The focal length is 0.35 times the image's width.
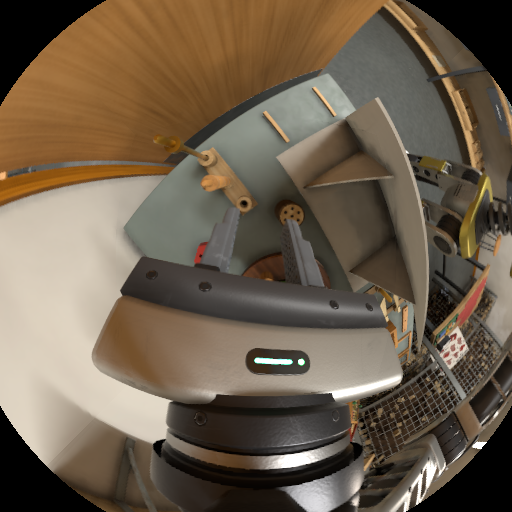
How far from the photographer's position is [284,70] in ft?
1.592

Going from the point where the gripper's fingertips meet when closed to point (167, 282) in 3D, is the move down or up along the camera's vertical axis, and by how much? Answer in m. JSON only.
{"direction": "down", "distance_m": 0.037}

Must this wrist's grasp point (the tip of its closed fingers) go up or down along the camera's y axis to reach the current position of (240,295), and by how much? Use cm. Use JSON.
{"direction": "down", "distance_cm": 4.1}

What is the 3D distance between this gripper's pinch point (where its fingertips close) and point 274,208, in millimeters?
226

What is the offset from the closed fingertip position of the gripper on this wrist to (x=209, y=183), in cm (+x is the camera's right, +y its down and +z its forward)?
(-4.9, -4.2, 0.8)

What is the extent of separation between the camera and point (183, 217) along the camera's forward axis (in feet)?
1.182

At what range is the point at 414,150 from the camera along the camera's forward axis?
90.7cm

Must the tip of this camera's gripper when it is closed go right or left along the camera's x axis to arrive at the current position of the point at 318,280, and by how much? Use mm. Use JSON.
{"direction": "right", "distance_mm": 30}

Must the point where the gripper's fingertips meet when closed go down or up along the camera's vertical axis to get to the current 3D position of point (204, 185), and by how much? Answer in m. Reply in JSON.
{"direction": "up", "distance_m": 0.037}

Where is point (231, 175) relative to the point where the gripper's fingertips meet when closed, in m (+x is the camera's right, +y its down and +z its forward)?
(-0.051, -0.125, 0.163)

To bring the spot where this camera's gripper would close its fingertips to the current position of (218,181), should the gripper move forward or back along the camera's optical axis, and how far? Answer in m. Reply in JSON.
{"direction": "forward", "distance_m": 0.029}

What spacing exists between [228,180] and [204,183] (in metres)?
0.131

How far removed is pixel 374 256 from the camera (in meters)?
0.401

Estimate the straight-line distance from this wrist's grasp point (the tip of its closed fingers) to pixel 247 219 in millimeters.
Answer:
226

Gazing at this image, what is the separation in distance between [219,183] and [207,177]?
0.018m

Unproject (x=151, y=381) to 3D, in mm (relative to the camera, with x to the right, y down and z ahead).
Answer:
(-26, 31, 32)

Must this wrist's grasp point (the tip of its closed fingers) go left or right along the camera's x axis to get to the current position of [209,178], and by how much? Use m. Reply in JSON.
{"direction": "left", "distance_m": 0.053}

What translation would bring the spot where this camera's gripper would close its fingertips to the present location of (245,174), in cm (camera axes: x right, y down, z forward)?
(-2.5, -13.4, 18.0)

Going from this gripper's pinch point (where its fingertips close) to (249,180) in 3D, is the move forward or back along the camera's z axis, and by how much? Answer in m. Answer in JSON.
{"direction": "forward", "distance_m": 0.185}
